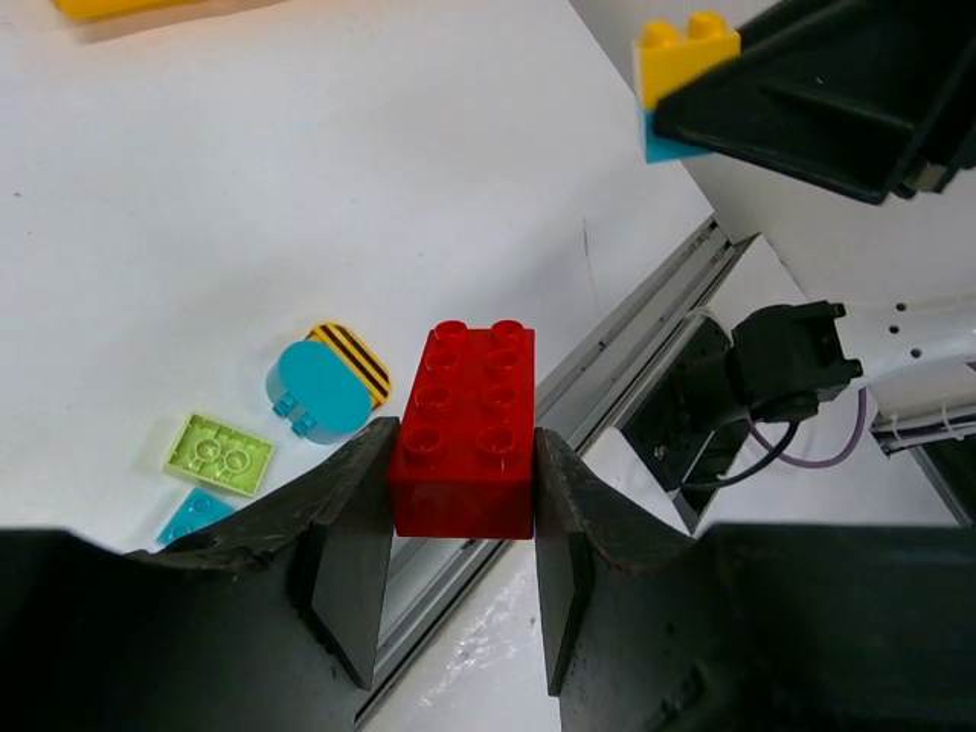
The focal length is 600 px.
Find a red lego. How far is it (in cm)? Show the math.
Position in the image: (462, 456)
Opposite edges: (400, 429), (532, 429)
Size in the image = 532 − 400 = 132 px
Real size ≈ 3.0 cm
Distance from the camera = focal length × real size ÷ size in the image = 600 × 3.0 ÷ 132 = 13.6 cm
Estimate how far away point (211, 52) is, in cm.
41.2
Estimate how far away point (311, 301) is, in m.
0.395
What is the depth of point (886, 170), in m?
0.193
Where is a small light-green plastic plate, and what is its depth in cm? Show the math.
Position in the image: (218, 456)
Opposite edges: (177, 439), (263, 474)
Size in the image = √((263 − 177)² + (474 − 439)²) = 93 px
Real size ≈ 4.7 cm
Distance from the camera = focal length × real size ÷ size in the image = 600 × 4.7 ÷ 93 = 30.3 cm
